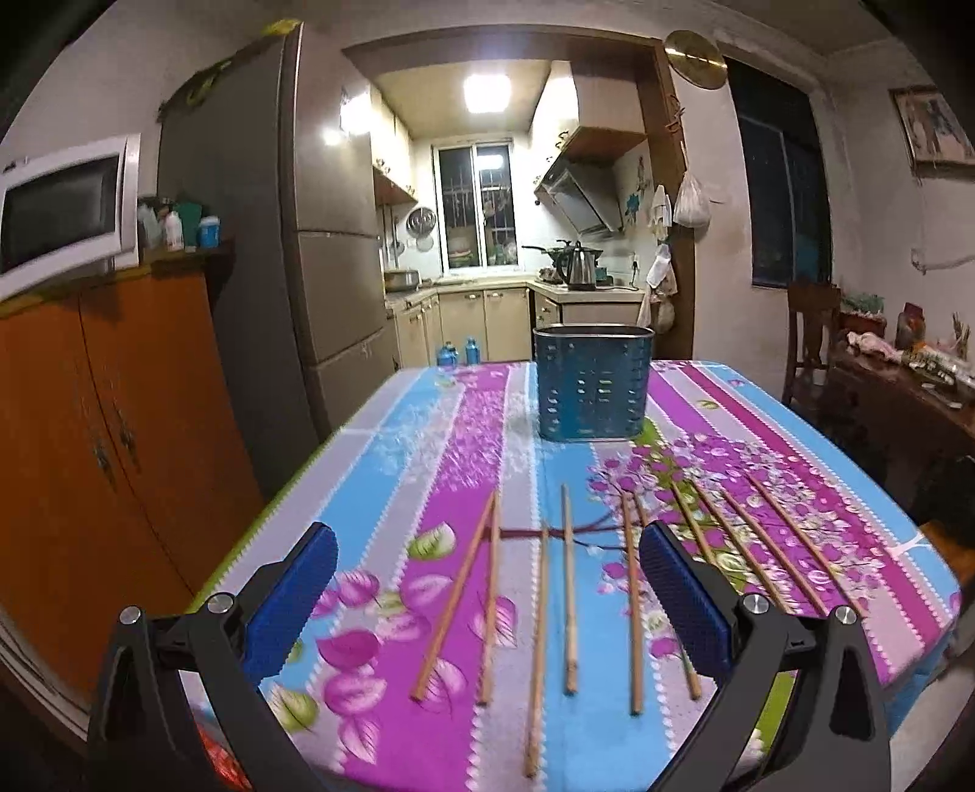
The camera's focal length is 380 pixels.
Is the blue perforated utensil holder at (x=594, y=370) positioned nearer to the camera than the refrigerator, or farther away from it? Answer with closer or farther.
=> closer
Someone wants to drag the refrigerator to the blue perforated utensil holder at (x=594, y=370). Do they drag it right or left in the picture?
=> right
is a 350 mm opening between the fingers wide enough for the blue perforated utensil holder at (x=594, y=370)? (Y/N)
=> Y
